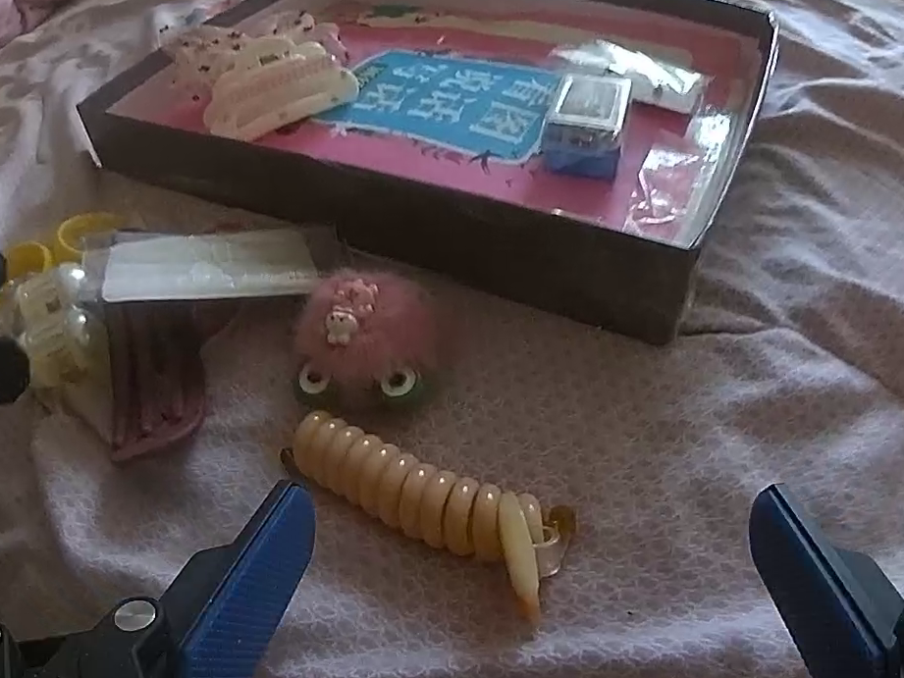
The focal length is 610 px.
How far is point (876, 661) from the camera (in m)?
0.06
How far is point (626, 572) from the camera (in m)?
0.13
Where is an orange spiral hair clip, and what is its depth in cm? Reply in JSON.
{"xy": [452, 512], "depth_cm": 12.9}
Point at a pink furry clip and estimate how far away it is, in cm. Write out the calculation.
Location: (370, 339)
Edges: (294, 339), (441, 339)
Apparent size = 441 - 294 = 147 px
Actual size: about 4.0 cm
Distance = focal length * actual size / apparent size = 610 * 4.0 / 147 = 16.6 cm
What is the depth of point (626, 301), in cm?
17.1
